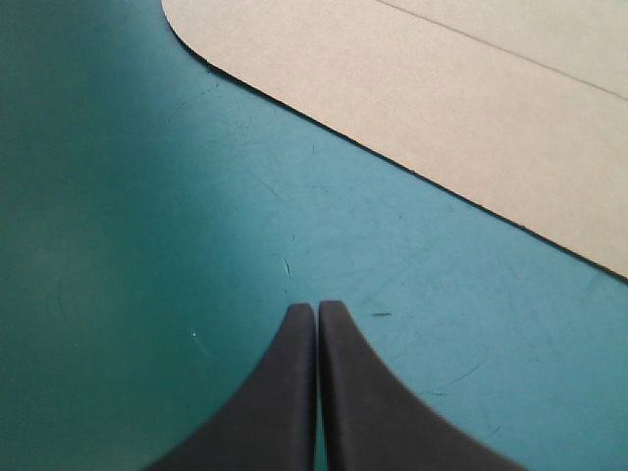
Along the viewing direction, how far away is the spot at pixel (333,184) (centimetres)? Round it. 24 centimetres
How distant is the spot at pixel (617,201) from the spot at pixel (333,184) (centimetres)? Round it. 13 centimetres
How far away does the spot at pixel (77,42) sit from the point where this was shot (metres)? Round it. 0.29 metres
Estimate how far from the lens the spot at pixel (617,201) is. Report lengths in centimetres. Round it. 23 centimetres
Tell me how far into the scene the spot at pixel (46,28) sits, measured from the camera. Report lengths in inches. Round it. 12 inches
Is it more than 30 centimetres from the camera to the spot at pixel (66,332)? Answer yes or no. no
